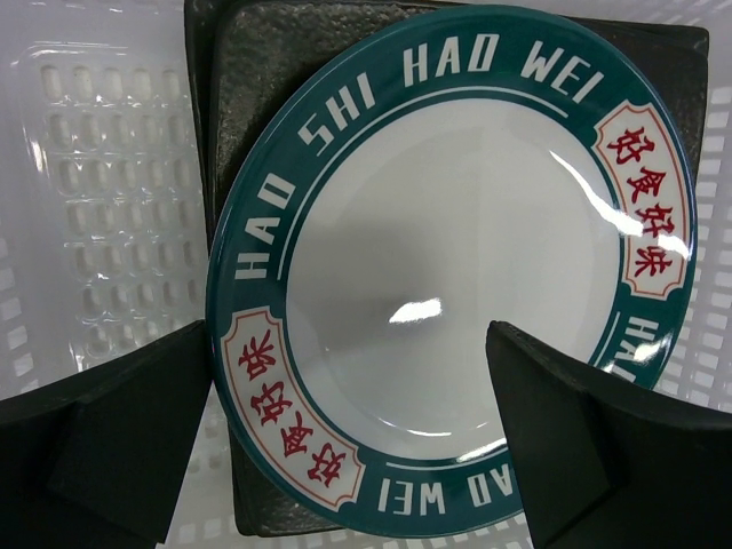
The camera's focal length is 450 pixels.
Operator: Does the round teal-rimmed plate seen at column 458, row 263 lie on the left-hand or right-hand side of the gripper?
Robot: right
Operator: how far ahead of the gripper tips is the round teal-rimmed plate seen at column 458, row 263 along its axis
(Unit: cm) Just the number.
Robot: 3.0
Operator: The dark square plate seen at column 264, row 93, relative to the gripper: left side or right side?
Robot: left
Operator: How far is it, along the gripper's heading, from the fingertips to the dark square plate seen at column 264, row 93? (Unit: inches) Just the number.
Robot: 1.6
